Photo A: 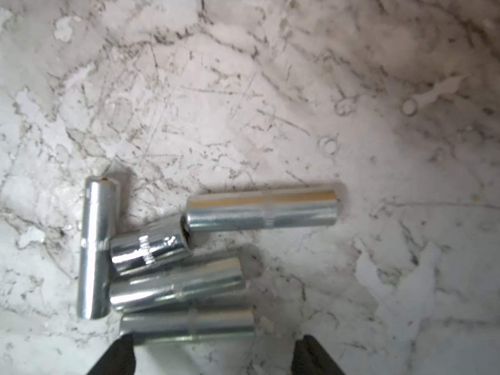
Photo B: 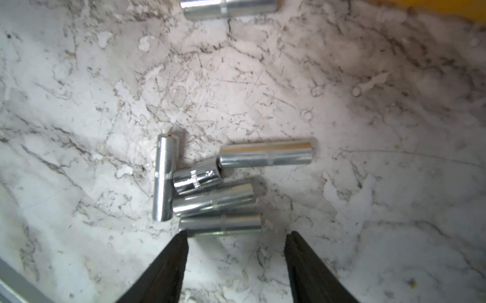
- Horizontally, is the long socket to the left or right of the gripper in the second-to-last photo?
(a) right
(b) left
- b
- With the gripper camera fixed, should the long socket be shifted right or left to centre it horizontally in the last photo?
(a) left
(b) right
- b
